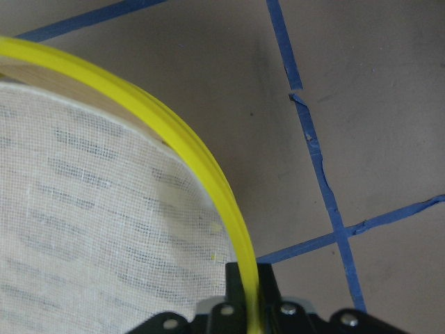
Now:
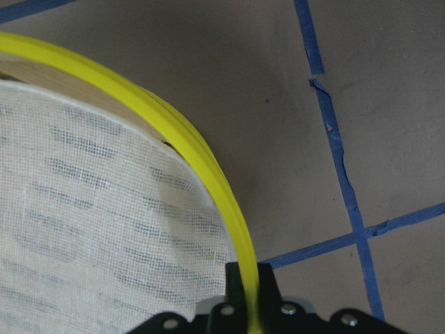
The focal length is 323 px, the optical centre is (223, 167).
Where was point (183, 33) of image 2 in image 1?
[175, 56]
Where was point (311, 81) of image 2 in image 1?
[290, 95]
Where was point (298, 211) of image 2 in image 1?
[283, 213]
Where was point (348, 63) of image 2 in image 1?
[324, 79]
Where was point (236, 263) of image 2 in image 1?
on the gripper
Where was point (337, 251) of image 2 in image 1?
[320, 249]
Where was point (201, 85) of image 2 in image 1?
[191, 101]
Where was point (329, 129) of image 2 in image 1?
[309, 138]
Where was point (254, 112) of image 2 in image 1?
[240, 124]
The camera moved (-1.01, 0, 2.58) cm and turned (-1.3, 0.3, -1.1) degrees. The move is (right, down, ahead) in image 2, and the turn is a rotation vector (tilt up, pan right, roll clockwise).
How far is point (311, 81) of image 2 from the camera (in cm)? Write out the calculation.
Match in image 1: (290, 95)
Lens distortion: small
Without the rotation = (290, 95) rotated by (1.3, -0.3, 1.1) degrees = (290, 89)
Shift in x = 290 − 311 = -21 px
Pixels from centre = 290 − 223 = 67 px
Depth = (focal length × move right − pixels from centre × move ahead) ÷ shift = (323 × (-1.01) − 67 × 2.58) ÷ (-21) = (-326.23 − 172.86) ÷ (-21) = -499.09 ÷ (-21) = 23.8 cm
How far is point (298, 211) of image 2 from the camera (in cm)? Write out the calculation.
Match in image 1: (283, 213)
Lens distortion: small
Without the rotation = (283, 213) rotated by (1.3, -0.3, 1.1) degrees = (280, 207)
Shift in x = 280 − 298 = -18 px
Pixels from centre = 280 − 223 = 57 px
Depth = (focal length × move right − pixels from centre × move ahead) ÷ shift = (323 × (-1.01) − 57 × 2.58) ÷ (-18) = (-326.23 − 147.06) ÷ (-18) = -473.29 ÷ (-18) = 26.3 cm
